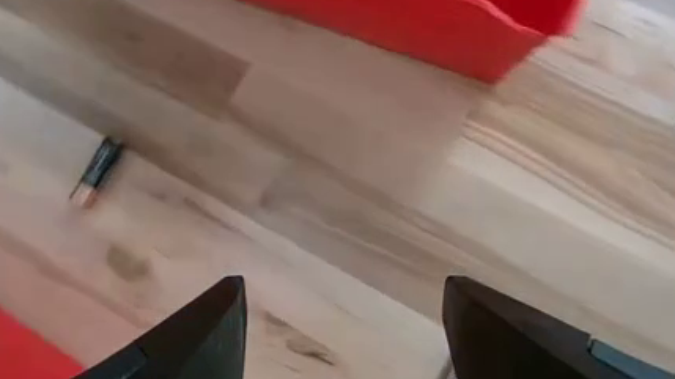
**Question:** Estimate how far from the lens the spot at 497,220 is. Measure in millimetres. Leave out the unit.
**Answer:** 304

**Question:** Looking at this photo, what's the depth of the spot at 667,145? Measure in millimetres. Leave out the unit.
**Answer:** 303

**Question:** how much deeper in the frame is the spot at 263,368 than the spot at 416,18
Measure in millimetres. Leave out the unit.
**Answer:** 44

**Question:** Depth of the spot at 515,184 from the viewer? Measure in millimetres. Leave out the unit.
**Answer:** 307

**Question:** What distance is the spot at 419,225 from the camera at? Measure in millimetres. Leave out the unit.
**Answer:** 308

**Question:** what is distance of the spot at 295,357 to the camera
Measure in millimetres. Leave out the unit.
**Answer:** 302

